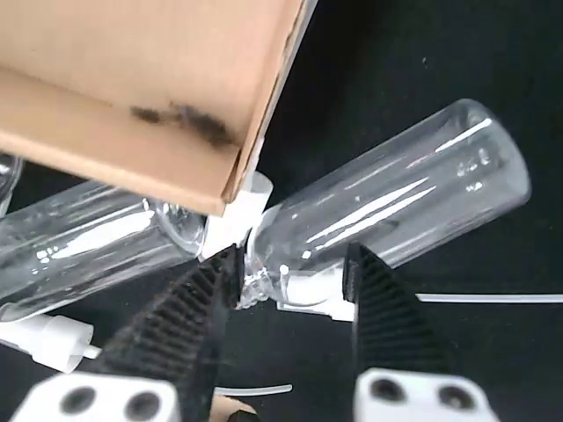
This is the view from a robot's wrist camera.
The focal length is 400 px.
<question>camera to the surface at (400, 78) distance pls</question>
<answer>0.150 m</answer>
<question>How far away does the surface at (209, 67) sit from the point where this was shot?</question>
<answer>0.146 m</answer>
<question>Find the depth of the surface at (242, 403).</question>
<answer>0.219 m</answer>
<question>nearer the camera? the surface at (275, 367) or the surface at (408, 36)</question>
<answer>the surface at (408, 36)</answer>
<question>Measure the surface at (400, 78) to the surface at (284, 142), straight line.</question>
<answer>0.050 m</answer>
